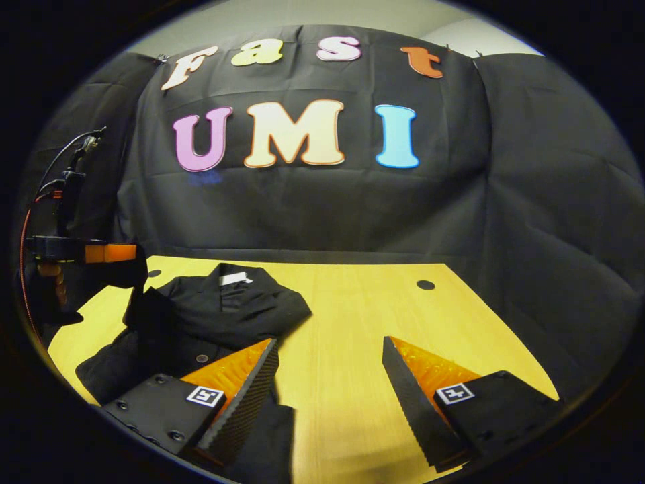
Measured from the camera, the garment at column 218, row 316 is 39 cm away.
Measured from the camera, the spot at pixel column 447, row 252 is 87 cm away.
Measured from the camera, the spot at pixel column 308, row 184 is 79 cm away.
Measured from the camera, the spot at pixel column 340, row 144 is 73 cm away.
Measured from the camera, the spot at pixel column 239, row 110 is 68 cm away.
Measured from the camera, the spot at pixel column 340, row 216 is 83 cm away.
